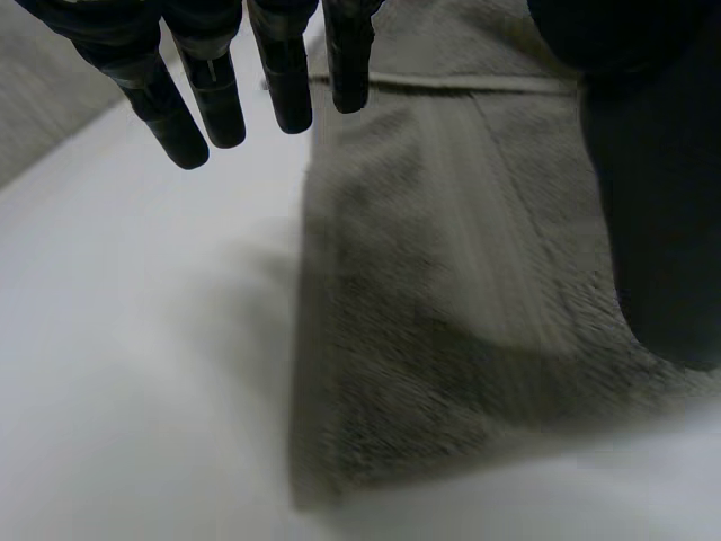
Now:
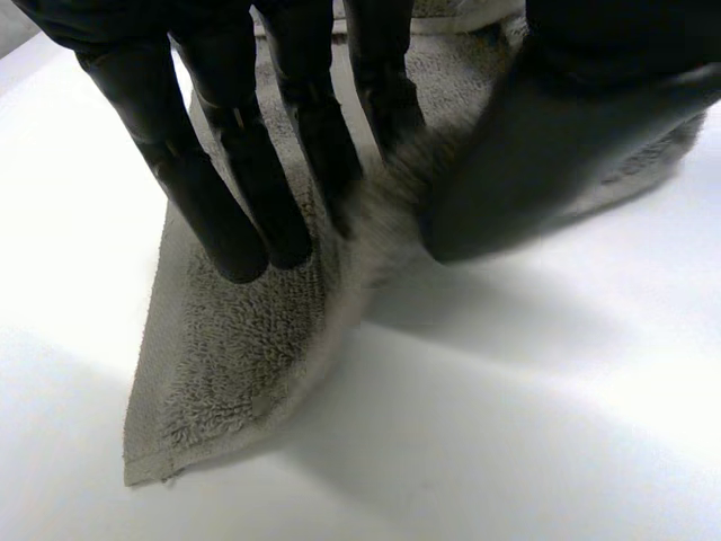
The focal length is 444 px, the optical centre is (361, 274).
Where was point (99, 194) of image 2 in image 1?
[233, 230]
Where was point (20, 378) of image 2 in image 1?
[179, 396]
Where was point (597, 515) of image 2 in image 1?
out of view
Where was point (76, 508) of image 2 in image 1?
[244, 523]
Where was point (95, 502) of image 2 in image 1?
[261, 519]
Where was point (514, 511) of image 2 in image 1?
out of view
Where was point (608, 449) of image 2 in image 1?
out of view
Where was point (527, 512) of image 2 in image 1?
out of view
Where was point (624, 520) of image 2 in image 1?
out of view
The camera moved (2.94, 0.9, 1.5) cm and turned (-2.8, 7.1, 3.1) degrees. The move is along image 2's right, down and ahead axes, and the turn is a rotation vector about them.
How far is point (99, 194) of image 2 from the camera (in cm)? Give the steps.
Same point in image 1: (233, 230)
Lens distortion: small
With the camera's turn undone = (233, 230) rotated by (2.8, -7.1, -3.1) degrees = (167, 214)
Parallax in x = 167 - 99 = 68 px
Pixels from centre = 167 - 361 = -194 px
Depth = (focal length × move right - pixels from centre × move ahead) / parallax = (444 × 2.94 - (-194) × 1.5) / 68 = (1305.36 - (-291)) / 68 = 1596.36 / 68 = 23.5 cm
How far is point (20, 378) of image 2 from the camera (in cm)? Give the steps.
Same point in image 1: (179, 396)
Lens distortion: small
With the camera's turn undone = (179, 396) rotated by (2.8, -7.1, -3.1) degrees = (121, 391)
Parallax in x = 121 - 20 = 101 px
Pixels from centre = 121 - 361 = -240 px
Depth = (focal length × move right - pixels from centre × move ahead) / parallax = (444 × 2.94 - (-240) × 1.5) / 101 = (1305.36 - (-360)) / 101 = 1665.36 / 101 = 16.5 cm
